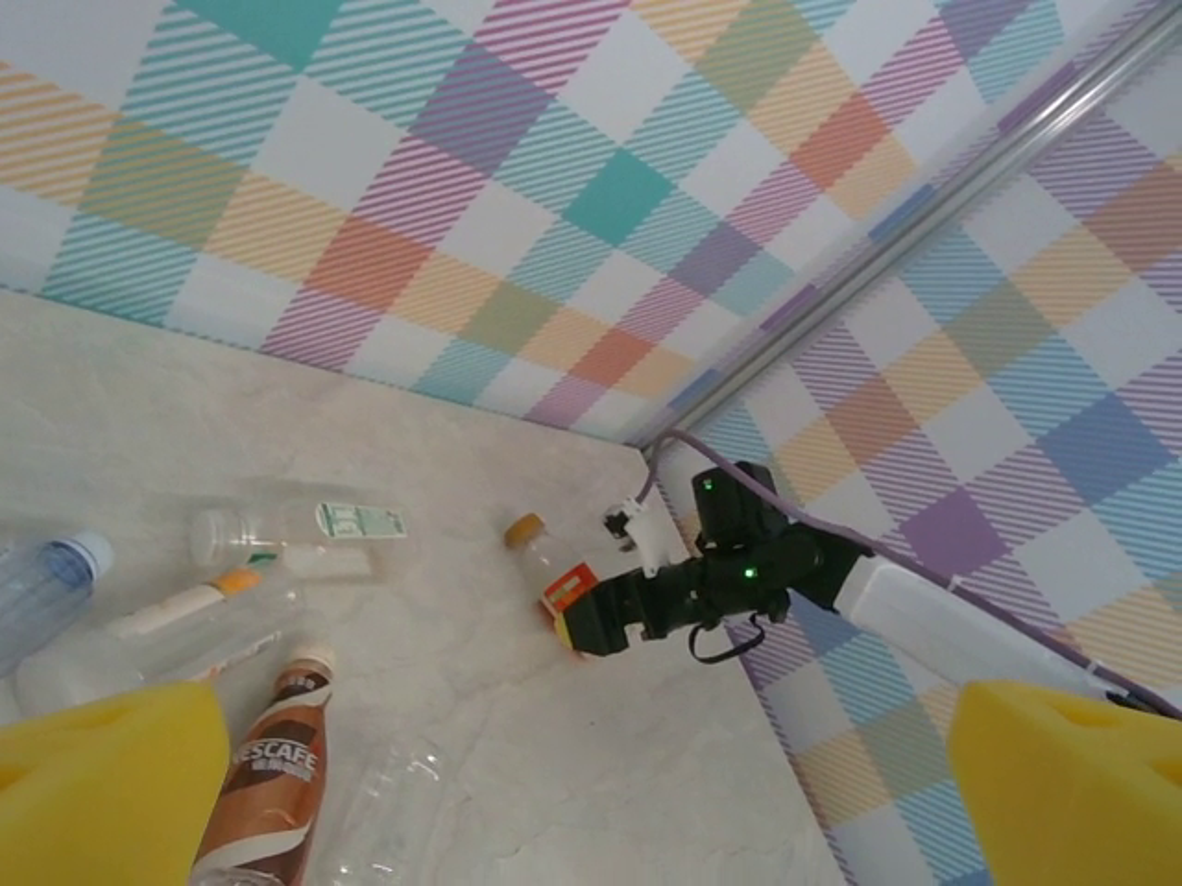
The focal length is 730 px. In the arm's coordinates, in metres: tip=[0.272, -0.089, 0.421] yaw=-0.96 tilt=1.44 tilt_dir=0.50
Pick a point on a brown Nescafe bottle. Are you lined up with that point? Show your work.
Brown Nescafe bottle: at (255, 840)
Going straight down, the gripper lands: below the image
Gap right in the image ≈ 0.068 m
Gap up in the image ≈ 0.126 m
Image right, in the arm's axes = (cos(yaw), sin(yaw)) = (cos(-0.96), sin(-0.96)) = (0.574, -0.819)
Image up, in the arm's axes = (-sin(yaw), cos(yaw)) = (0.819, 0.574)
Move = gap right × image right + gap up × image up = 0.068 × (0.574, -0.819) + 0.126 × (0.819, 0.574) = (0.142, 0.017) m
Goal = tip + move = (0.272, -0.089) + (0.142, 0.017) = (0.414, -0.072) m
Length of the move = √(0.142² + 0.017²) = 0.143 m
Lined up (within 0.02 m)? 0.143 ≥ 0.02, so no
